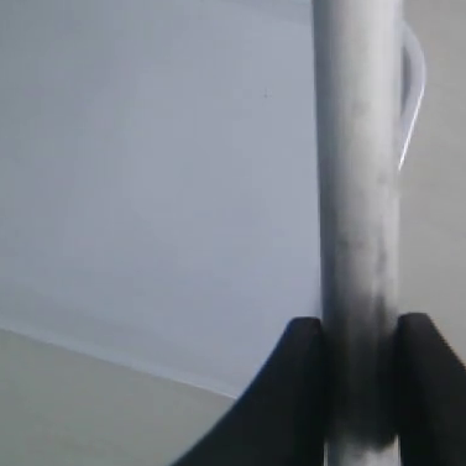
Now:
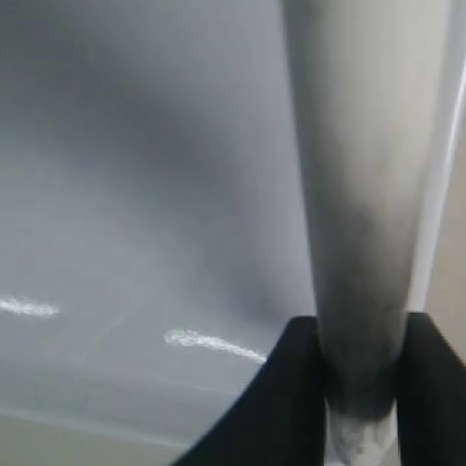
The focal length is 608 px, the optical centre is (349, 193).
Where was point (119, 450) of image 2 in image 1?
[127, 385]
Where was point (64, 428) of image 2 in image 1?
[91, 365]
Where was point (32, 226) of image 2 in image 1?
[113, 196]
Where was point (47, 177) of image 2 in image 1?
[132, 163]
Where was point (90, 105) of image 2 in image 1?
[168, 120]
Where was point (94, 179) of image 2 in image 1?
[160, 165]
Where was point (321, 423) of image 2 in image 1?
on the gripper
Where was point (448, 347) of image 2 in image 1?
on the gripper
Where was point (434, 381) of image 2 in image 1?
on the gripper
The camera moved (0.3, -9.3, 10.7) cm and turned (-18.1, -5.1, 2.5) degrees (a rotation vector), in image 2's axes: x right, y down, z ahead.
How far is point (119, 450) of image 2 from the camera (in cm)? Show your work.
In image 1: (127, 385)
Lens distortion: small
Corrected for the turn = (127, 385) rotated by (18.1, 5.1, -2.5) degrees = (200, 192)
Shift in y = 192 - 450 = -258 px
Pixels from centre = 192 - 193 = -1 px
Depth = (focal length * move down - pixels from centre * move ahead) / shift = (608 * (-9.3) - (-1) * 10.7) / (-258) = (-5654.4 - (-10.7)) / (-258) = -5643.7 / (-258) = 21.9 cm
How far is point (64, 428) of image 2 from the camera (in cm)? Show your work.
In image 1: (91, 365)
Lens distortion: small
Corrected for the turn = (91, 365) rotated by (18.1, 5.1, -2.5) degrees = (165, 175)
Shift in y = 175 - 428 = -253 px
Pixels from centre = 175 - 193 = -18 px
Depth = (focal length * move down - pixels from centre * move ahead) / shift = (608 * (-9.3) - (-18) * 10.7) / (-253) = (-5654.4 - (-192.6)) / (-253) = -5461.8 / (-253) = 21.6 cm
